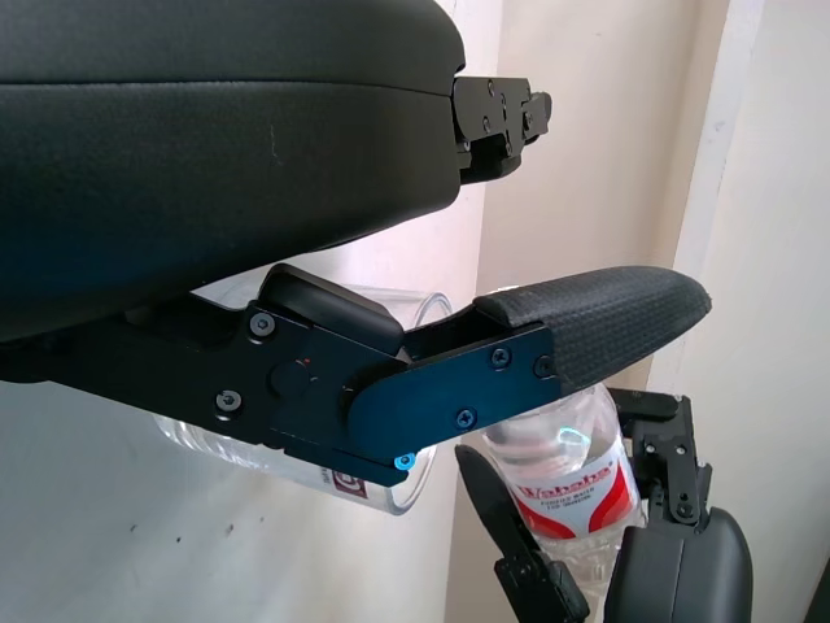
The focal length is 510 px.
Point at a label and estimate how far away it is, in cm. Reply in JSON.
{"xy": [575, 505], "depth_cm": 19.3}
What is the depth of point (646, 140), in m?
0.577
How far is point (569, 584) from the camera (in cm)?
21.2
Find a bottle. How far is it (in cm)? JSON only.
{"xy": [560, 457], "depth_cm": 17.7}
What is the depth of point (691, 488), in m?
0.201
